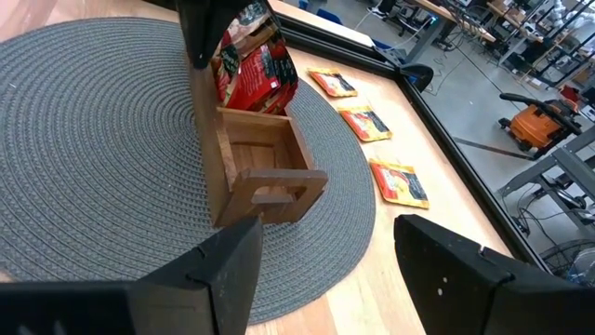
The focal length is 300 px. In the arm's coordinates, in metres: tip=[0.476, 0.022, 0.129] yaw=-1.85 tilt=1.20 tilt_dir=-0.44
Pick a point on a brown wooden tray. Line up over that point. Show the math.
Brown wooden tray: pixel (265, 181)
Where the gripper would land: (236, 329)
Error right in the image ≈ -0.008 m, after correcting for the viewing angle (in raw pixels, the point is right of the landing spot)
Error up in the image ≈ 0.074 m
Image right, in the arm's axes = (cos(yaw), sin(yaw)) = (cos(-1.85), sin(-1.85)) = (-0.276, -0.961)
Image up, in the arm's axes = (-sin(yaw), cos(yaw)) = (0.961, -0.276)
Move = error right × image right + error up × image up = -0.008 × (-0.276, -0.961) + 0.074 × (0.961, -0.276) = (0.073, -0.013) m
Target = tip + move = (0.476, 0.022) + (0.073, -0.013) = (0.549, 0.009) m
Distance to move = √(0.073² + (-0.013)²) = 0.074 m
Lined up to begin with (within 0.02 m)? 0.074 ≥ 0.02, so no
